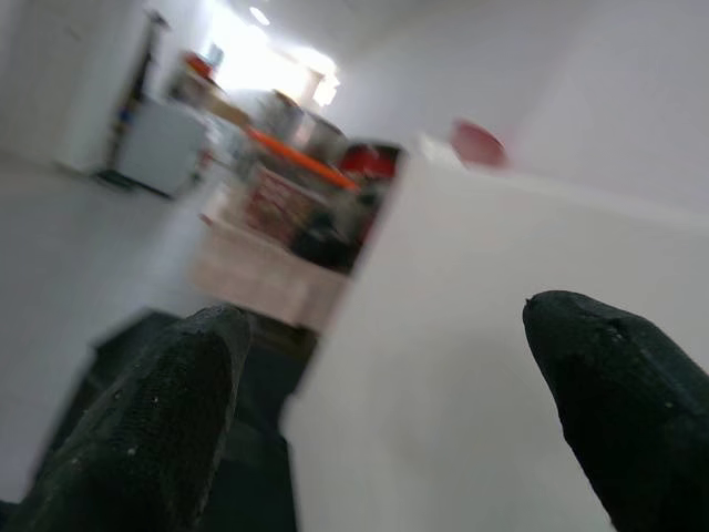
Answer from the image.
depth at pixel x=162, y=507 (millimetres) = 60
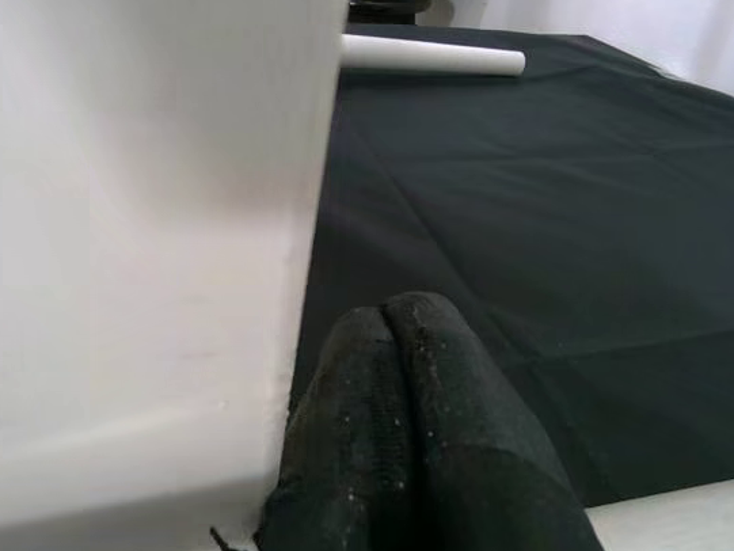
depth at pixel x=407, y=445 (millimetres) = 63
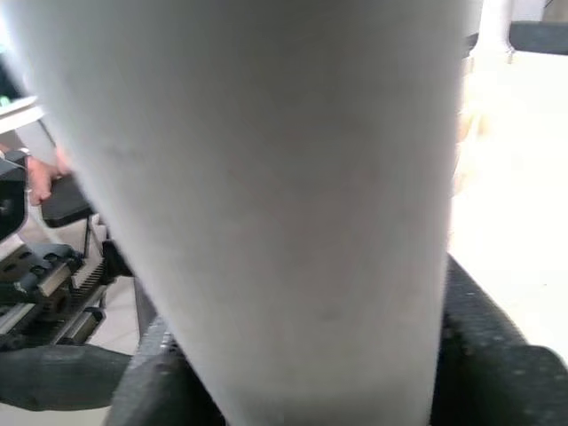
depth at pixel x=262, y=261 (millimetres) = 49
